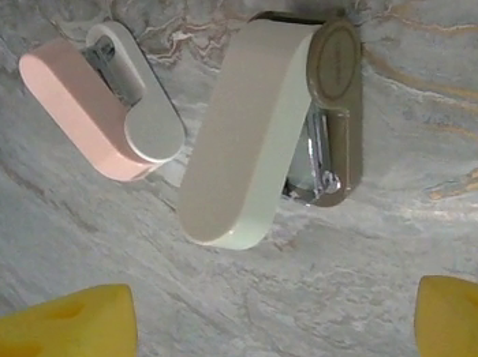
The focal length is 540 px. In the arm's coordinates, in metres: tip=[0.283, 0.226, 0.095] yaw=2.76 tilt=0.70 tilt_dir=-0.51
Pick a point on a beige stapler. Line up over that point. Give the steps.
Beige stapler: at (282, 130)
Going straight down, the gripper lands at: (454, 149)
Offset right in the picture: about -0.031 m
Offset up in the picture: about 0.011 m
Picture right, in the arm's axes = (cos(yaw), sin(yaw)) = (cos(2.76), sin(2.76)) = (-0.928, 0.372)
Picture up, in the arm's axes = (-sin(yaw), cos(yaw)) = (-0.372, -0.928)
Move = offset right * picture right + offset up * picture up = -0.031 * (-0.928, 0.372) + 0.011 * (-0.372, -0.928) = (0.025, -0.022) m
New position = tip + move = (0.283, 0.226) + (0.025, -0.022) = (0.308, 0.204) m
Length of the move = sqrt(0.025^2 + (-0.022)^2) = 0.033 m
Lined up before moving (within 0.02 m)? 0.033 >= 0.02, so no
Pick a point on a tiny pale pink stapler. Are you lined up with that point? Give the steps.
Tiny pale pink stapler: at (101, 93)
Going straight down, the gripper lands at: (454, 149)
Offset right in the picture: about -0.127 m
Offset up in the picture: about -0.001 m
Picture right, in the arm's axes = (cos(yaw), sin(yaw)) = (cos(2.76), sin(2.76)) = (-0.928, 0.372)
Picture up, in the arm's axes = (-sin(yaw), cos(yaw)) = (-0.372, -0.928)
Move = offset right * picture right + offset up * picture up = -0.127 * (-0.928, 0.372) + (-0.001) * (-0.372, -0.928) = (0.118, -0.046) m
New position = tip + move = (0.283, 0.226) + (0.118, -0.046) = (0.401, 0.180) m
Length of the move = sqrt(0.118^2 + (-0.046)^2) = 0.127 m
Lined up (within 0.02 m)? 0.127 >= 0.02, so no
